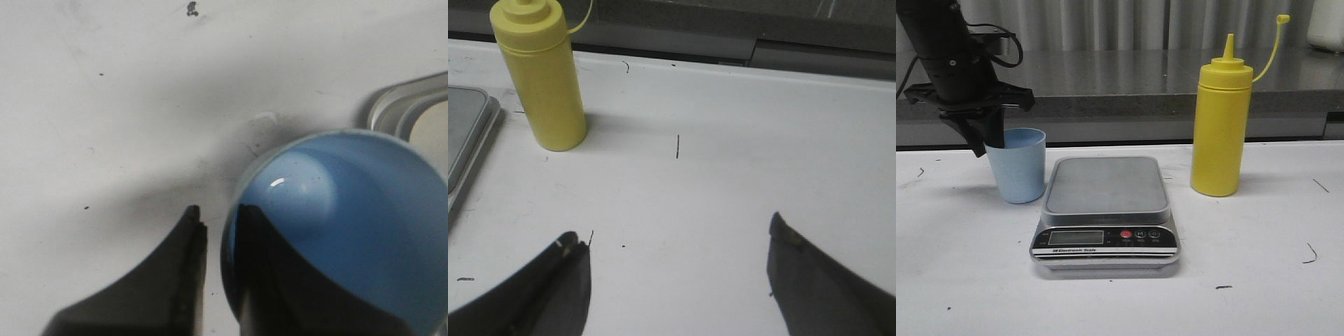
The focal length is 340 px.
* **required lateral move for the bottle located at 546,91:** left
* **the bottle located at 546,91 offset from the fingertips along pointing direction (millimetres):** 235
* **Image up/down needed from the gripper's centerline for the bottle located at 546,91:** up
